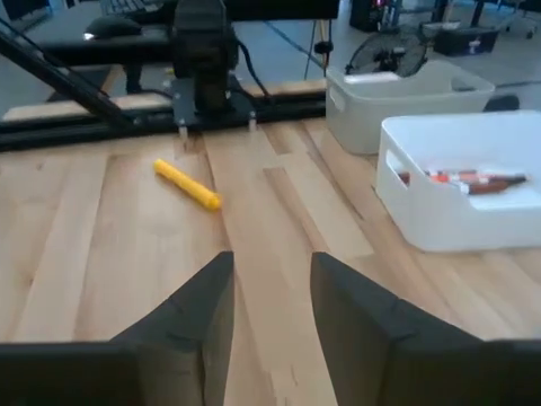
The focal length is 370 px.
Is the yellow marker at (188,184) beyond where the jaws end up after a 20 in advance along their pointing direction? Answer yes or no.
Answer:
no
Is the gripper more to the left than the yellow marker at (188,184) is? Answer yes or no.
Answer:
no
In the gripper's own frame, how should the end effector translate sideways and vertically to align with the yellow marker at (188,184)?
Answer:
left 2.9 in / down 2.8 in
